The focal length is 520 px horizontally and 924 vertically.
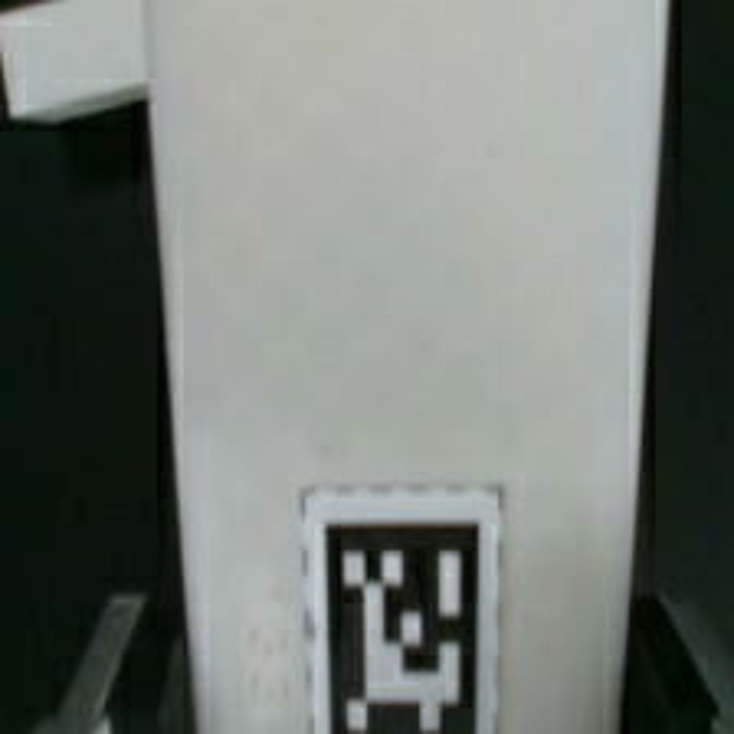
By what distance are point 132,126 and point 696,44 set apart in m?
0.245

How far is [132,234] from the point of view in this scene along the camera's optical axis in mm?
228

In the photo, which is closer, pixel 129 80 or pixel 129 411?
pixel 129 80

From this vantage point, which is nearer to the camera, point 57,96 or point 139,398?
point 57,96

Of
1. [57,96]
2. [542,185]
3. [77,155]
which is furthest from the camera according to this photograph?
[77,155]

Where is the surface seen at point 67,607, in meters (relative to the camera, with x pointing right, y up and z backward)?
(-0.145, -0.066, -0.246)

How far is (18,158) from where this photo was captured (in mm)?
222

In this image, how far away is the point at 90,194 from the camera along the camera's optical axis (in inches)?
8.87

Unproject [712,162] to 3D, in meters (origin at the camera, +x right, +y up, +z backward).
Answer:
(0.153, 0.050, -0.234)

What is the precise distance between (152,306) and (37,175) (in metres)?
0.056

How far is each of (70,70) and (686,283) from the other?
10.39 inches

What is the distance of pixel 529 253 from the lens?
0.063m

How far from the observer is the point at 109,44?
0.191 meters

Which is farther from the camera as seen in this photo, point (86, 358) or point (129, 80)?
point (86, 358)

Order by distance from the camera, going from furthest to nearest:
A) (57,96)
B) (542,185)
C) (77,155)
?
(77,155), (57,96), (542,185)

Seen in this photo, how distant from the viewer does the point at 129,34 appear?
0.191 m

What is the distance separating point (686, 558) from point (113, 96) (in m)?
0.283

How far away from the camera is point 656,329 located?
0.792ft

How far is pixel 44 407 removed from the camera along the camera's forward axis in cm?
23.5

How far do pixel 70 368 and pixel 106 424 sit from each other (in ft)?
0.067

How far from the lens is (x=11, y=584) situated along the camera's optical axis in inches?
9.59

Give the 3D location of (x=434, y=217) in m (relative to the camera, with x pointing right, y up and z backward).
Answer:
(0.007, 0.010, -0.062)

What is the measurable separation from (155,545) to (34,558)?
0.056 m
